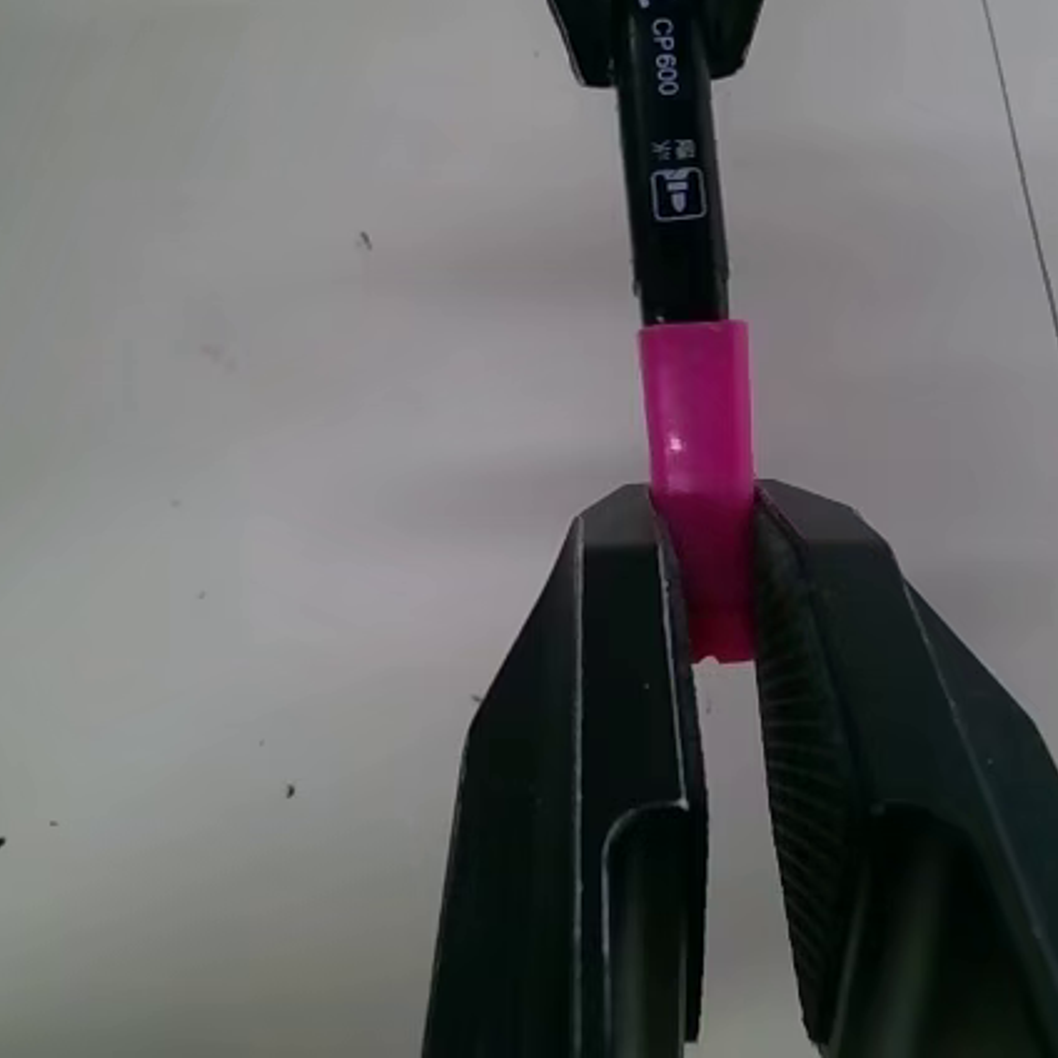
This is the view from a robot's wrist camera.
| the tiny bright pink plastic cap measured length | 3 cm. |
